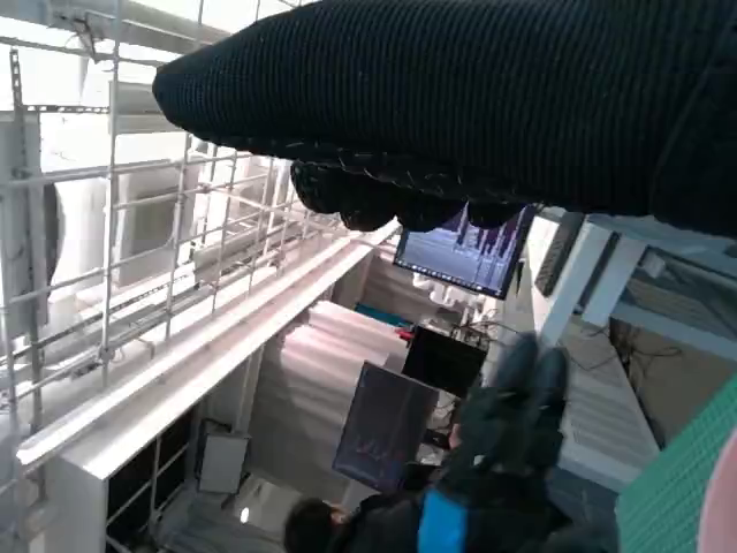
Question: In this image, is the surface at (551, 74) over 4 inches away from the camera? Answer yes or no.
Answer: No.

Question: Give me the range from the camera to the surface at (466, 84). Round it. Write numbers in words.
Answer: Three inches.

